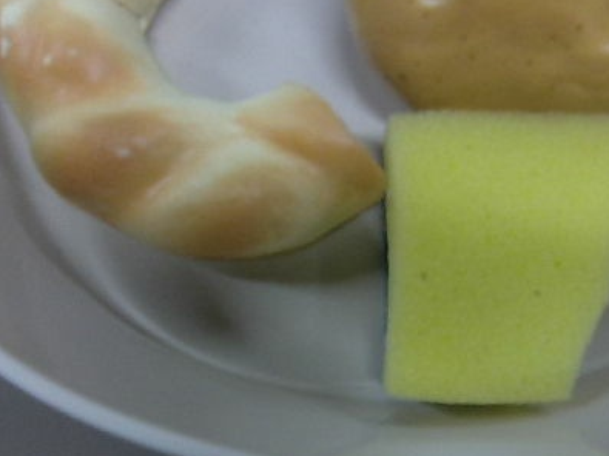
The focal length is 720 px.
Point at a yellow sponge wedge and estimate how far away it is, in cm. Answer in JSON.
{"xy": [508, 251], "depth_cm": 14.2}
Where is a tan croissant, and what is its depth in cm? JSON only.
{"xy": [167, 145], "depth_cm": 14.4}
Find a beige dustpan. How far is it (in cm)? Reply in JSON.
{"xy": [107, 378], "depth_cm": 13.9}
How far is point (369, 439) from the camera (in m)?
0.139
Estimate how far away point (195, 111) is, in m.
0.147
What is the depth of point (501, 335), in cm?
14.7
